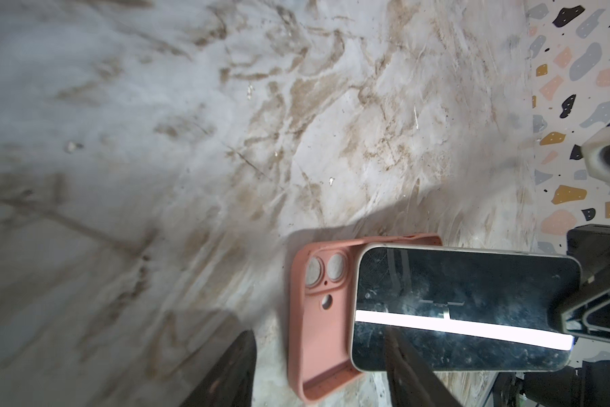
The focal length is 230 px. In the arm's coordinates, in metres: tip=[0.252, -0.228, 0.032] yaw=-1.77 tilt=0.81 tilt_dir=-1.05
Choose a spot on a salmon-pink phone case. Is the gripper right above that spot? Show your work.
Salmon-pink phone case: pixel (322, 370)
Going straight down, the gripper lands at: (293, 329)
Offset right in the image ≈ 0.019 m
Offset up in the image ≈ -0.026 m
Image right, in the arm's axes = (cos(yaw), sin(yaw)) = (cos(-1.77), sin(-1.77)) = (-0.198, -0.980)
Image up, in the arm's axes = (-sin(yaw), cos(yaw)) = (0.980, -0.198)
Move = offset right × image right + offset up × image up = 0.019 × (-0.198, -0.980) + (-0.026) × (0.980, -0.198) = (-0.029, -0.013) m
New position = tip + move = (0.252, -0.228) + (-0.029, -0.013) = (0.223, -0.241) m
Length of the move = √((-0.029)² + (-0.013)²) = 0.032 m
Lined up (within 0.02 m)? 0.032 ≥ 0.02, so no
